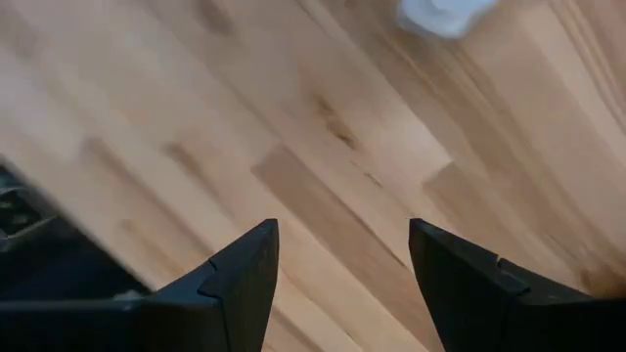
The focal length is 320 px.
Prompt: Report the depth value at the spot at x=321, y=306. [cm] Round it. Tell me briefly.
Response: The z-distance from the camera to the spot at x=321, y=306 is 31 centimeters.

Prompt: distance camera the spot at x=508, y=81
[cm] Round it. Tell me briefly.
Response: The camera sees the spot at x=508, y=81 at a depth of 22 centimeters.

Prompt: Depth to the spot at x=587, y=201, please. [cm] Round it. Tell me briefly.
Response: Measured from the camera, the spot at x=587, y=201 is 24 centimeters away.

